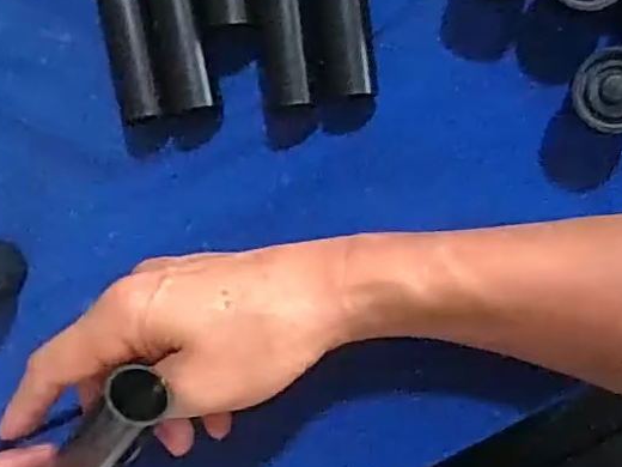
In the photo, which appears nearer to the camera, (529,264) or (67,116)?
(529,264)

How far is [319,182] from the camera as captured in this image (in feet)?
1.077

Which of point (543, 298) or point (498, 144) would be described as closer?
point (543, 298)

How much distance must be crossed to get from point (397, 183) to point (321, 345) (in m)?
0.094

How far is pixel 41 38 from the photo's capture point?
356mm

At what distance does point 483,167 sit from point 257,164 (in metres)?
0.111

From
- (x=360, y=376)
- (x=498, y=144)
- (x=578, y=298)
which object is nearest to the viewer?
(x=578, y=298)

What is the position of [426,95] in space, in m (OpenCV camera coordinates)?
(0.055, -0.066, 0.314)

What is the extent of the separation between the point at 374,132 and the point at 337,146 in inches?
0.77

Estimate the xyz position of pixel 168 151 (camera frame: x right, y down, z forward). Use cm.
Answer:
(-7.1, -4.1, 34.4)

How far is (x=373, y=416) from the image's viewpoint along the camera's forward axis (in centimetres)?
34.2

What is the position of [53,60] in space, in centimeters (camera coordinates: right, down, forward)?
(-13.1, -8.9, 35.5)

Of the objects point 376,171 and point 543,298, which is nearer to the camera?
point 543,298

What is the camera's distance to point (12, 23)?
1.179 ft

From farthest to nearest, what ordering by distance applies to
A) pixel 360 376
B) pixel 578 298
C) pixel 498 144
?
pixel 360 376 → pixel 498 144 → pixel 578 298

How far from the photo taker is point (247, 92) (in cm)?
33.1

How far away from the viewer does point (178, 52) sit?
1.062 ft

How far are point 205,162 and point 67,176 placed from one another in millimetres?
74

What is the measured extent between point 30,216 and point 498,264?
0.808ft

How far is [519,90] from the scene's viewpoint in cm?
30.3

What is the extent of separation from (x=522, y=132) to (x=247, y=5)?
14.3 centimetres

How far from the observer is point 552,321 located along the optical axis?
0.258m

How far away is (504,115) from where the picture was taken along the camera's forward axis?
30.7 centimetres
